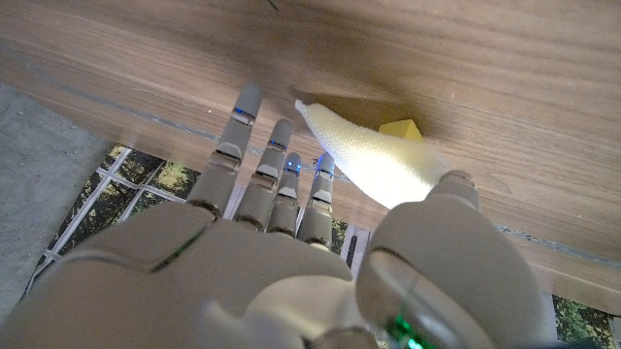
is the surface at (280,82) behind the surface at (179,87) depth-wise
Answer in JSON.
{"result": false}
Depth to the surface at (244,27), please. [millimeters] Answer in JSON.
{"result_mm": 126}
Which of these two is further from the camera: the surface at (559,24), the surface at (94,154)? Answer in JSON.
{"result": "surface at (94,154)"}
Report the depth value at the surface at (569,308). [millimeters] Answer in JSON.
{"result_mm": 468}
